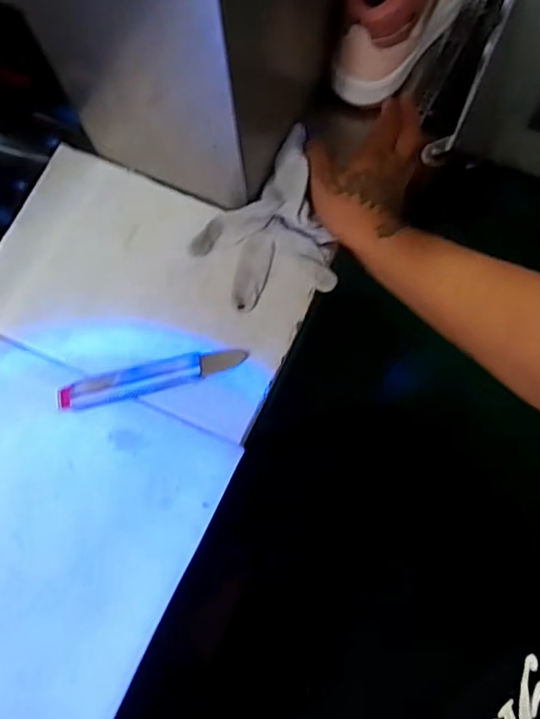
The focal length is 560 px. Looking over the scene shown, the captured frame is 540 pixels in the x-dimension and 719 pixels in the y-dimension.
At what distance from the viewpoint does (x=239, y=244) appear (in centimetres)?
52.9

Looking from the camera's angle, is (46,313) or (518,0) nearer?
(46,313)

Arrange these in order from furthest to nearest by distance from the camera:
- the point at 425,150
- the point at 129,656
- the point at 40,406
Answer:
1. the point at 425,150
2. the point at 40,406
3. the point at 129,656

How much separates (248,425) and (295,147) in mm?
262

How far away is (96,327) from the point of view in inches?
20.35

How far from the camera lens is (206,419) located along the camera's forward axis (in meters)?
0.494

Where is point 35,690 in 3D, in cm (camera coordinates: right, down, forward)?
(-18.7, 26.4, 44.8)

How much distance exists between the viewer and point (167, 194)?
1.811 feet

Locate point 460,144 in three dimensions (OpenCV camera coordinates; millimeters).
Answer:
(419, -475, 1239)

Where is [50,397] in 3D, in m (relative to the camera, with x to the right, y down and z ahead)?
(-0.195, 0.033, 0.500)

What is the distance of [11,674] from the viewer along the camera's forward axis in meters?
0.452

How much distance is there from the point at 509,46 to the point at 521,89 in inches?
3.90

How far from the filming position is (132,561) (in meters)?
0.470

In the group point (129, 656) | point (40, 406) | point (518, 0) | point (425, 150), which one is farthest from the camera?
point (425, 150)

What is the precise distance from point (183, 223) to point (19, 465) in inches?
10.50

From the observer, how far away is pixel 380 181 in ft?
1.629

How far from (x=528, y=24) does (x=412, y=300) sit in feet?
2.304

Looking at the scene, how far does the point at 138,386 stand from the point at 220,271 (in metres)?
0.132

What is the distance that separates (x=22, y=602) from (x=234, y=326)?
0.293m

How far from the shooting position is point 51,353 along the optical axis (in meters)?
0.512

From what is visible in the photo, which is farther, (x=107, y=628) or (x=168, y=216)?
(x=168, y=216)

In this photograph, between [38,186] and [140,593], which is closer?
[140,593]

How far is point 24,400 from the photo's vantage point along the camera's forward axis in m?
0.502
